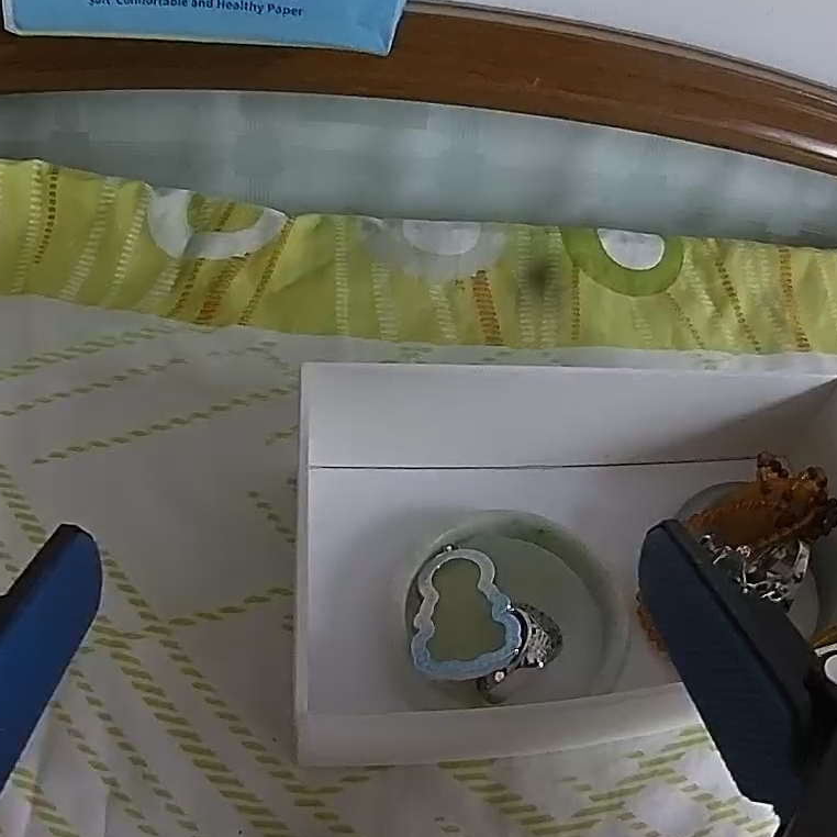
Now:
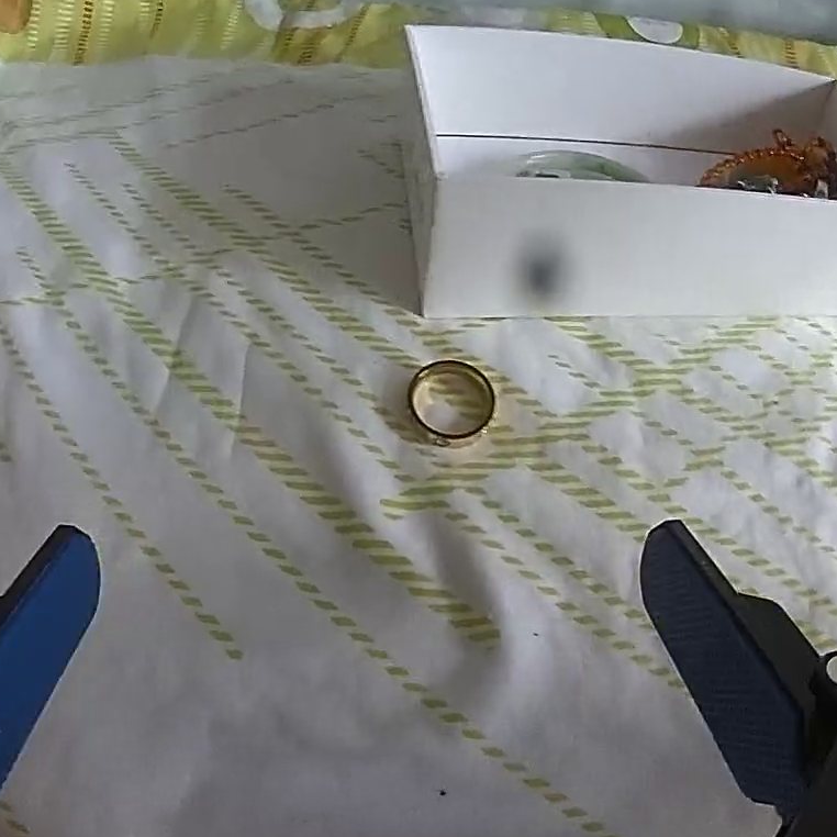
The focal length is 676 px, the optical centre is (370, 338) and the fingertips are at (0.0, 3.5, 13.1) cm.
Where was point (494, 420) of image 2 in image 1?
out of view
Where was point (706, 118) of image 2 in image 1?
[678, 432]
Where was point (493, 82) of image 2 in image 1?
[405, 428]
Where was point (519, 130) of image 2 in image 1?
[440, 459]
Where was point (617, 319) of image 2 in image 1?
[525, 760]
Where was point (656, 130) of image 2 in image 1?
[614, 449]
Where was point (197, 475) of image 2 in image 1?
out of view
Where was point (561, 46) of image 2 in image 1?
[503, 387]
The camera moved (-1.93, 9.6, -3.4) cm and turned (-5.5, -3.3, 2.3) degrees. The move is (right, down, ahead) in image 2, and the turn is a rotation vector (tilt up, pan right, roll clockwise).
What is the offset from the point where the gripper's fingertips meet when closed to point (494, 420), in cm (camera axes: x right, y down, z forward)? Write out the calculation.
Match in image 1: out of view, so can't triangulate
Depth ~ 15.9 cm
Right of the camera = (x - centre x) * depth / focal length = (494 - 370) * 15.9 / 676 = 2.9 cm
Down from the camera = (y - centre y) * depth / focal length = (420 - 338) * 15.9 / 676 = 1.9 cm
From the fingertips = (right, down, depth) - fingertips = (2.9, 1.9, 15.9) - (0.0, 3.5, 13.1) = (2.9, -1.6, 2.8) cm
Would the fingertips close on that exact spot? no
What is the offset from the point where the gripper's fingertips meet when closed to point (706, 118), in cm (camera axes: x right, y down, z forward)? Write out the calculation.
Match in image 1: (678, 432)
Lens distortion: too large to triangulate
Depth ~ 23.5 cm
Right of the camera ~ 13.4 cm
Down from the camera ~ -8.8 cm
From the fingertips = (right, down, depth) - fingertips = (13.4, -8.8, 23.5) - (0.0, 3.5, 13.1) = (13.4, -12.3, 10.4) cm
Would the fingertips close on that exact spot? no
